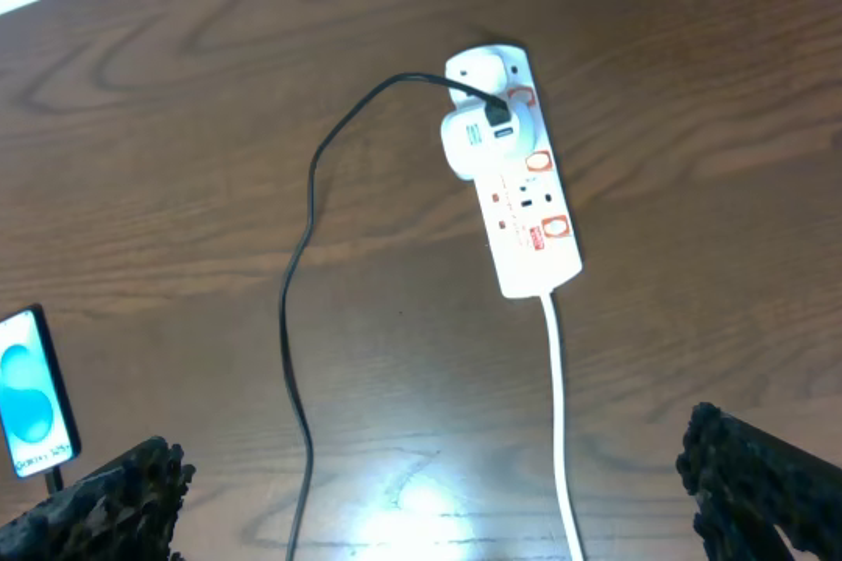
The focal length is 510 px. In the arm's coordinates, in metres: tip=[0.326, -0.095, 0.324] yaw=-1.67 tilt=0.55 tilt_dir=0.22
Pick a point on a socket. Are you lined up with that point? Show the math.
Socket: at (518, 186)
Going straight down, the gripper lands at: (488, 357)
Gap right in the picture ≈ 0.026 m
Gap up in the picture ≈ 0.137 m
Picture right, in the arm's axes = (cos(yaw), sin(yaw)) = (cos(-1.67), sin(-1.67)) = (-0.099, -0.995)
Picture up, in the arm's axes = (-sin(yaw), cos(yaw)) = (0.995, -0.099)
Move = gap right * picture right + gap up * picture up = 0.026 * (-0.099, -0.995) + 0.137 * (0.995, -0.099) = (0.134, -0.039) m
Target = tip + move = (0.326, -0.095) + (0.134, -0.039) = (0.460, -0.134) m
Distance to move = sqrt(0.134^2 + (-0.039)^2) = 0.140 m
Lined up (within 0.02 m)? 0.140 >= 0.02, so no
